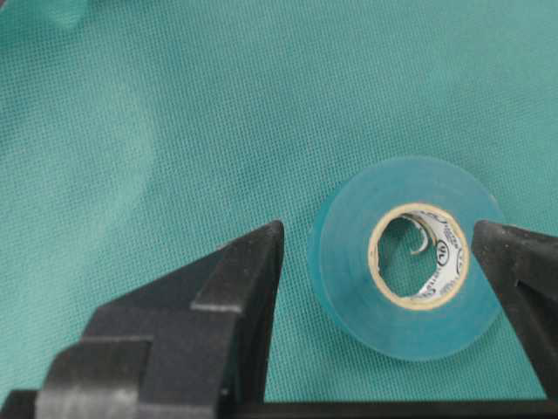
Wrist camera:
| sensor-to-teal roll located at (409, 255) distance | 0.216 m. |
| sensor-to-pixel (142, 329) distance | 0.084 m. |
| sensor-to-pixel (379, 123) distance | 0.219 m. |
| sensor-to-pixel (479, 101) distance | 0.226 m. |
| sensor-to-pixel (370, 374) distance | 0.211 m. |
| sensor-to-pixel (378, 362) distance | 0.211 m. |
